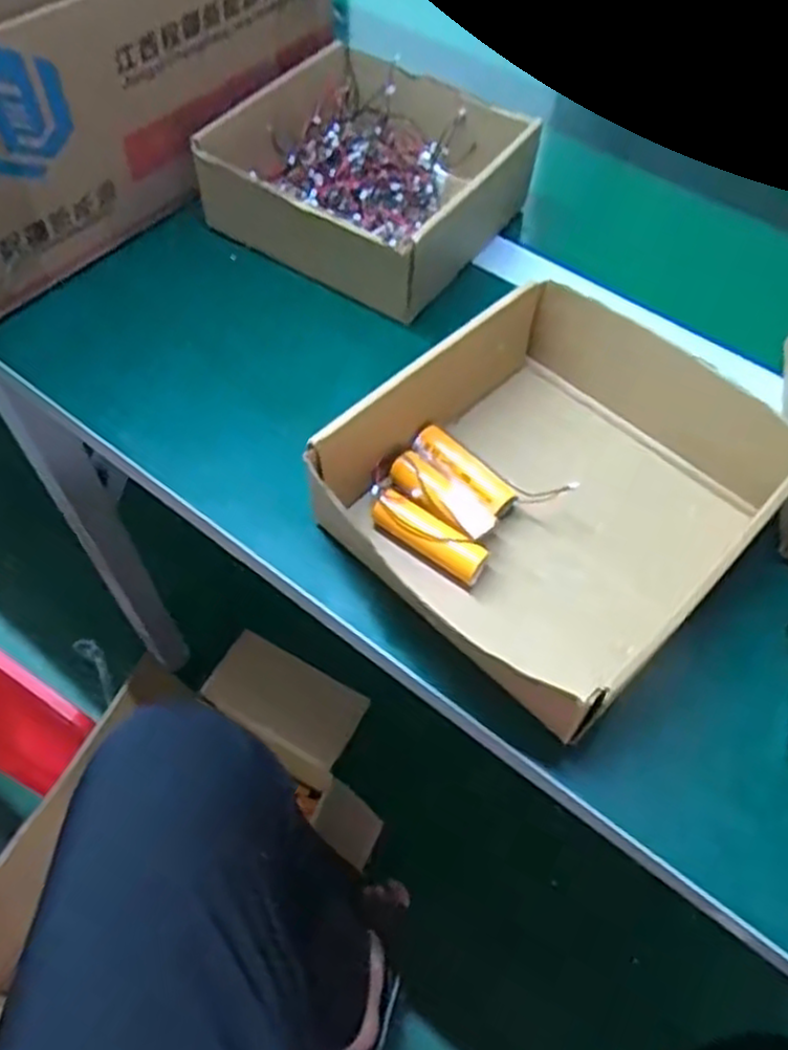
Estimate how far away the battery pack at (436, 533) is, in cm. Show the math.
Opposite edges: (372, 502), (481, 572)
Actual size ≈ 7.4 cm
Size in pixels = √((481 − 372)² + (572 − 502)²) = 130 px
Focal length ≈ 770 px
Distance from the camera = focal length × actual size ÷ size in pixels = 770 × 7.4 ÷ 130 = 43.8 cm
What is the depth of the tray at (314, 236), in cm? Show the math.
Opposite edges: (232, 108), (494, 239)
Actual size ≈ 22.6 cm
Size in pixels = √((494 − 232)² + (239 − 108)²) = 293 px
Distance from the camera = focal length × actual size ÷ size in pixels = 770 × 22.6 ÷ 293 = 59.4 cm
